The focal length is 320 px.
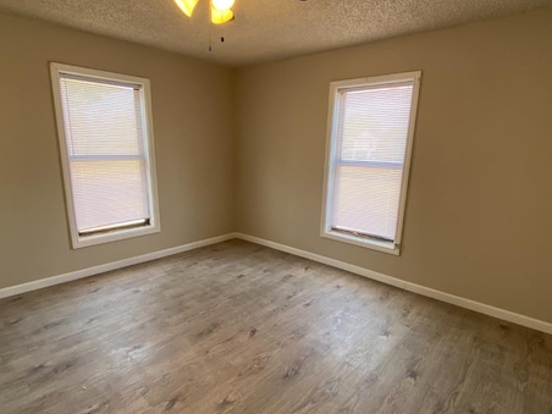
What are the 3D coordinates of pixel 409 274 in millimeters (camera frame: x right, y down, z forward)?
(1329, 677, 3124)

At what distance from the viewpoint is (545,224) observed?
2.39 meters

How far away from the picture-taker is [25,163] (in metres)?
2.79

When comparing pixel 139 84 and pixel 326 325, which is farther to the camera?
pixel 139 84

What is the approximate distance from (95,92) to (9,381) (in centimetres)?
257

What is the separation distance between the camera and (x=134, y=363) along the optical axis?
1994 millimetres

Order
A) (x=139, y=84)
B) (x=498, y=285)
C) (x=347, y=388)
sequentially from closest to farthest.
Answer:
(x=347, y=388) < (x=498, y=285) < (x=139, y=84)

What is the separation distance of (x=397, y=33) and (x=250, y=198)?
2627mm

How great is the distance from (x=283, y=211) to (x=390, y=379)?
255 centimetres

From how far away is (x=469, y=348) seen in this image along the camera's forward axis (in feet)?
7.27

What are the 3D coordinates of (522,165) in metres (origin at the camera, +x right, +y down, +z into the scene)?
(1.89, -0.31, 2.44)

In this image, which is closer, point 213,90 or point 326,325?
point 326,325

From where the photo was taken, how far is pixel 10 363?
196 centimetres

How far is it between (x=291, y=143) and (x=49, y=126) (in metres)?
2.48

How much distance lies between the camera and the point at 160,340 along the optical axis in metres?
2.25

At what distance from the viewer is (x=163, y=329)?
7.82 ft

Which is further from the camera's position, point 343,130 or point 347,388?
point 343,130

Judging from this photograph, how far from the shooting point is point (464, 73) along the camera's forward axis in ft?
8.67

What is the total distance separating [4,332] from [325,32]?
3.54 metres

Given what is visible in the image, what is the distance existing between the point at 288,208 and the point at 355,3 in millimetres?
2372

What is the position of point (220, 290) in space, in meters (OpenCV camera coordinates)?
(-0.54, 0.82, 3.05)

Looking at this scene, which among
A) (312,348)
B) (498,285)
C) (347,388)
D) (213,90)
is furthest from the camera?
(213,90)

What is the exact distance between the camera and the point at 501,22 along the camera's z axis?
8.02ft
